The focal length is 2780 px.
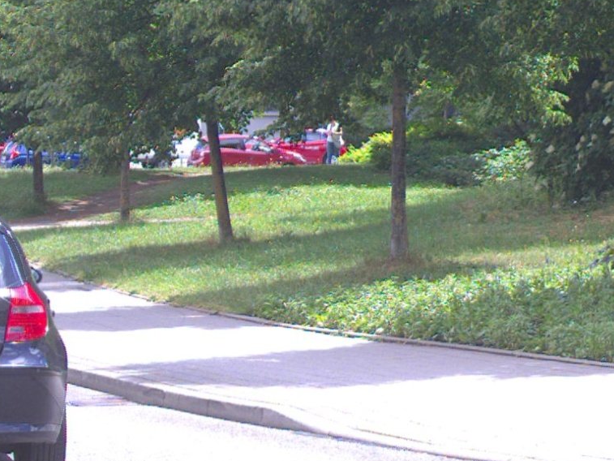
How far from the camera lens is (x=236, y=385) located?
67.2 feet

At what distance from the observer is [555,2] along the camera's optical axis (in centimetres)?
2501

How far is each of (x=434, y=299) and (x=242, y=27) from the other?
6.38m

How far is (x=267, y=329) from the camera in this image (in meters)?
27.7

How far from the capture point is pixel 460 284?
1186 inches

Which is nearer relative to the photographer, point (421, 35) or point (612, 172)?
point (421, 35)

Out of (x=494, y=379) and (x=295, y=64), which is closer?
(x=494, y=379)

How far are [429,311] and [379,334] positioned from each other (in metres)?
0.82

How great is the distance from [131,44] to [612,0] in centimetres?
1522

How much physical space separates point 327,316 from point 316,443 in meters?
10.5

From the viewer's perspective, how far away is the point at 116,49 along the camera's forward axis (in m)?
39.1

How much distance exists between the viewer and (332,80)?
3241 centimetres

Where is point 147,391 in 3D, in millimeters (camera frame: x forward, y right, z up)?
(20741, -1192, -1194)

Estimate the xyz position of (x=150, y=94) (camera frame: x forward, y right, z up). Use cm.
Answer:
(4017, -227, 195)

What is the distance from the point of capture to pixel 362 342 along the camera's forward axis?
83.5ft

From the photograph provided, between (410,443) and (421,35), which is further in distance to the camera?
(421,35)

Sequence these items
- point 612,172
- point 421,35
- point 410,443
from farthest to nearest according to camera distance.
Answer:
point 612,172
point 421,35
point 410,443

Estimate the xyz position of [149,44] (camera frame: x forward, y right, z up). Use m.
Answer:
(39.03, -2.21, 2.60)

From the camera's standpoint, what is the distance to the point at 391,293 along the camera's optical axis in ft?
91.5

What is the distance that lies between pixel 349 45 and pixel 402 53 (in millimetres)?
1574

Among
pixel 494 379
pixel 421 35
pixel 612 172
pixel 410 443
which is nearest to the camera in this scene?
pixel 410 443

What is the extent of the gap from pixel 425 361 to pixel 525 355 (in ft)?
3.04

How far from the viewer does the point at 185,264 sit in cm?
3843
